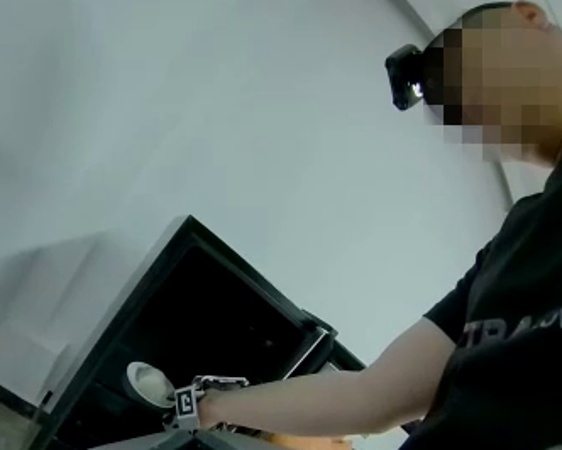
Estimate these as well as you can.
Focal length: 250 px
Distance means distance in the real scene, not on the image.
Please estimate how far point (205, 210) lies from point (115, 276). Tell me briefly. Looks like 38.5 cm.
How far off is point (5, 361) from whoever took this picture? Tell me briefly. It's roughly 39.6 cm from the lens.
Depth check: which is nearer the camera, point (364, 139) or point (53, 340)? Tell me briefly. point (53, 340)
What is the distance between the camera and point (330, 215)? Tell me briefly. Roughly 115.3 cm.
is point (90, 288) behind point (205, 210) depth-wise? Nope.
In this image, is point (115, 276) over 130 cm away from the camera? Nope.
